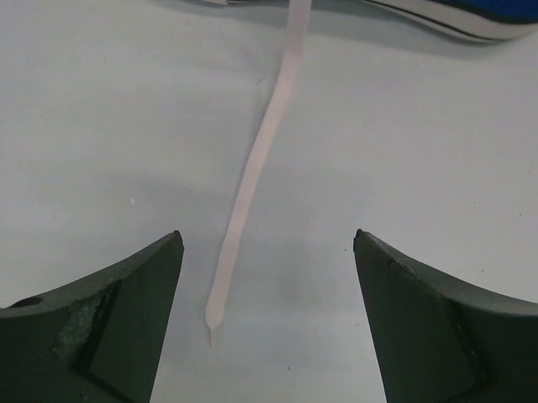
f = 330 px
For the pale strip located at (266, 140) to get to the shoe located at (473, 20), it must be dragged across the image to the right.
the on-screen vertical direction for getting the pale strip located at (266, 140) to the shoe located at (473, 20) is up
